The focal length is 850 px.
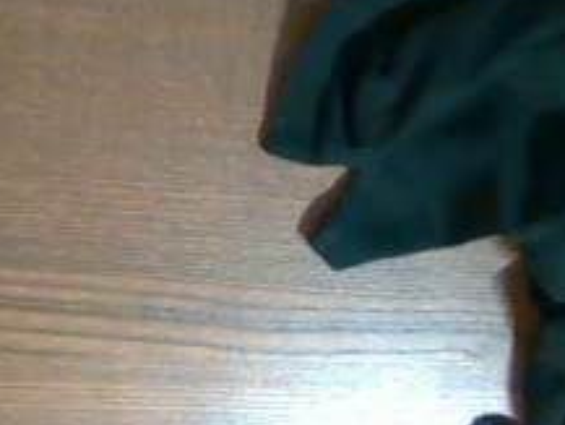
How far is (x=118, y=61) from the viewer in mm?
354

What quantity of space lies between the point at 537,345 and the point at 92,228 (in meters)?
0.20

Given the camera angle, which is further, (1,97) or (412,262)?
(412,262)

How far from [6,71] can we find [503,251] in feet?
0.79

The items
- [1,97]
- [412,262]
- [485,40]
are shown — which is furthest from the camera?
[412,262]

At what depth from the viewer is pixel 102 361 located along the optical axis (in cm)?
36.7

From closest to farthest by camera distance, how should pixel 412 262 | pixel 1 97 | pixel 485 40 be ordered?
1. pixel 1 97
2. pixel 485 40
3. pixel 412 262

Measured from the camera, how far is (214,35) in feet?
1.19

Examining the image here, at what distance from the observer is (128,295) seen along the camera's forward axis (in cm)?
36.6

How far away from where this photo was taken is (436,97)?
37.0 cm

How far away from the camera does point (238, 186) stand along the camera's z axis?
1.227 feet

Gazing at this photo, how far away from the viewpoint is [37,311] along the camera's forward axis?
1.170 feet

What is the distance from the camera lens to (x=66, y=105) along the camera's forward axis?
1.147 feet

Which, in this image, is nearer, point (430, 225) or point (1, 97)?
point (1, 97)

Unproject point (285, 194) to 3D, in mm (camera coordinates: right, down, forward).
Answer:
(0, -9, 380)

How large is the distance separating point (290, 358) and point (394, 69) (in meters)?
0.14

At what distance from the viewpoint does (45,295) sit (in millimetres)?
357

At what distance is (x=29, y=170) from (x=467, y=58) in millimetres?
192

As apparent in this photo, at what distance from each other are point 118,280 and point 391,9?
0.17m

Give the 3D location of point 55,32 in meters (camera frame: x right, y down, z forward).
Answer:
(-0.096, -0.076, 0.345)

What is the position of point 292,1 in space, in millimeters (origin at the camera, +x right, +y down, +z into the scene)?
(4, -93, 371)

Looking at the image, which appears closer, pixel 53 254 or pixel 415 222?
pixel 53 254

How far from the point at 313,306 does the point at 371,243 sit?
0.125 ft
